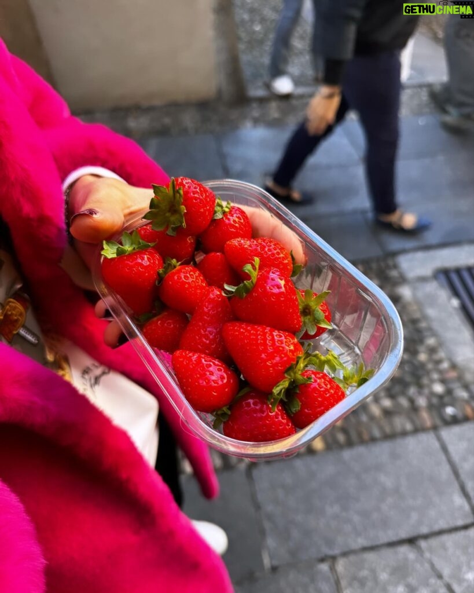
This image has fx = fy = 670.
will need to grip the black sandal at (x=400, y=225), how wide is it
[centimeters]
The black sandal at (x=400, y=225) is roughly 7.2 cm across.
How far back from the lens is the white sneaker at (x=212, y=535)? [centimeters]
Measured from the camera, the white sneaker at (x=212, y=535) is 152.1 cm away.
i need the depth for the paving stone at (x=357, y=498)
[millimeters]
Relative to the camera, the paving stone at (x=357, y=498) sits at a depth of 1708 mm.
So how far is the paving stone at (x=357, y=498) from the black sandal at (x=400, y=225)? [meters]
The real-world distance between the paving stone at (x=357, y=498) and the black sandal at (x=400, y=225) is approximately 1.070 m.
